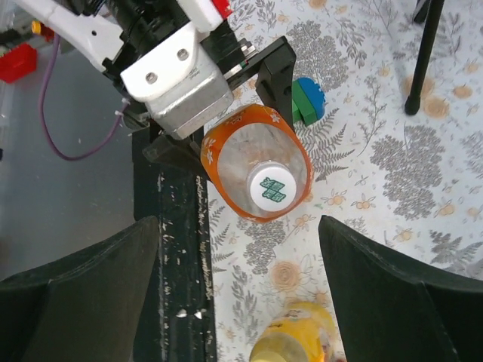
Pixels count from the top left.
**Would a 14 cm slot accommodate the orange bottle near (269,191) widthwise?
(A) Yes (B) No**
A

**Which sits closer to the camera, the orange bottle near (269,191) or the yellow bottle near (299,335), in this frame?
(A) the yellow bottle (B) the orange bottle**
B

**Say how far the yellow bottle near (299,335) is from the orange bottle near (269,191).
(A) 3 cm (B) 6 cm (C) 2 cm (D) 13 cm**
D

